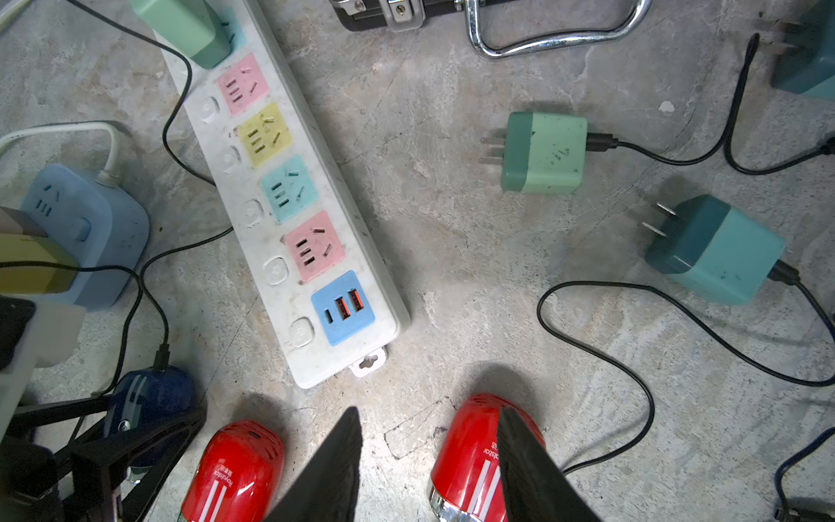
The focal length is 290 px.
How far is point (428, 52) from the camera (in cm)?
22.1
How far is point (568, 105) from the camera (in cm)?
20.1
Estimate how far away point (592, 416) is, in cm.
18.3
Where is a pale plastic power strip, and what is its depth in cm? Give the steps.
Position in the image: (259, 136)
Opposite edges: (222, 62), (364, 374)
Apparent size = sqrt((364 - 222)**2 + (374 - 62)**2) = 343 px
Physical size ~ 23.4 cm
Distance from the camera = focal length * physical size / apparent size = 290 * 23.4 / 343 = 19.8 cm
